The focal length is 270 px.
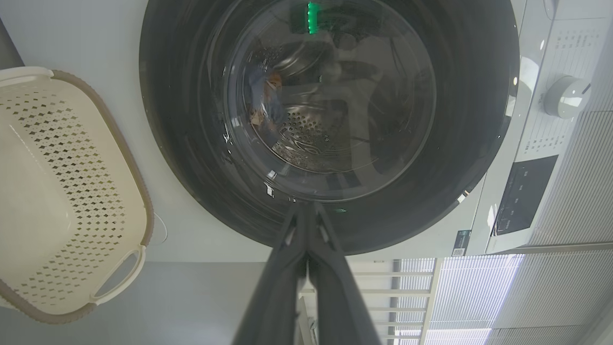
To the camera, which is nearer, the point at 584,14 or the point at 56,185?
the point at 584,14

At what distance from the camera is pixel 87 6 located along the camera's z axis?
0.321 m

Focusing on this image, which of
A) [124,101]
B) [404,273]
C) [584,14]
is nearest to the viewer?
[584,14]

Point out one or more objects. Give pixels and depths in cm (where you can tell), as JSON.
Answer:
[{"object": "white dial", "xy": [566, 96], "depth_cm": 31.1}, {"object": "perforated steel drum", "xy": [302, 132]}]

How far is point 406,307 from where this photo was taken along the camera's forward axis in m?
1.724

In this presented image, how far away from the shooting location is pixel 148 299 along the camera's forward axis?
2.064 feet

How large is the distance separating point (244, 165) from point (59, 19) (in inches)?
12.35

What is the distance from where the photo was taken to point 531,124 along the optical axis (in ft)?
1.126

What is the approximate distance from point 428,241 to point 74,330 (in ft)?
2.054

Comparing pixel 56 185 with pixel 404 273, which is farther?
pixel 404 273

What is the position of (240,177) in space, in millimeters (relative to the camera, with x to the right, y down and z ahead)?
(-101, 8, 412)

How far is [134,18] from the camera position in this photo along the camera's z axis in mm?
323

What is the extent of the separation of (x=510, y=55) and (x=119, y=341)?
31.87 inches

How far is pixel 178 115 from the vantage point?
13.80 inches

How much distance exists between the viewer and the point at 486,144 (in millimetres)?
320

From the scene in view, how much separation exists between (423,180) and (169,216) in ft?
1.450

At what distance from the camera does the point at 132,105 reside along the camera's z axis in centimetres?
38.6

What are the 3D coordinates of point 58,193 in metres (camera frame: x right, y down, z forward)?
(-0.408, 0.036, 0.430)
